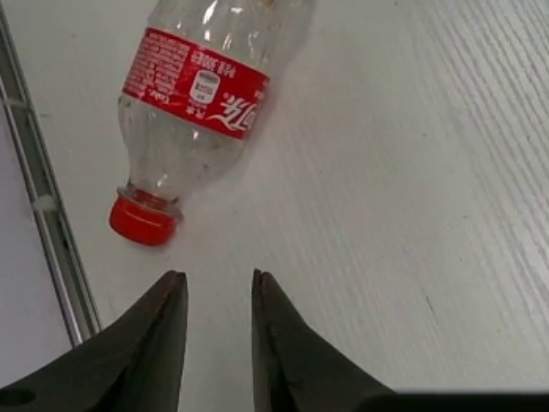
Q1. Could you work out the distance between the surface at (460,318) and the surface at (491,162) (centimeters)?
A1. 6.9 cm.

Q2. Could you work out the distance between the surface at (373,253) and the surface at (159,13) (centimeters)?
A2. 14.3 cm.

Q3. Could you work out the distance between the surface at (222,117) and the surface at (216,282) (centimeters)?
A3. 8.3 cm.

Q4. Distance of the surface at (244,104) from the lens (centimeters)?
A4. 27.1 cm.

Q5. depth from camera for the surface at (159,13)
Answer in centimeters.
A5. 26.6 cm.

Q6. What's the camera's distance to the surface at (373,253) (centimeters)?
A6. 28.2 cm.

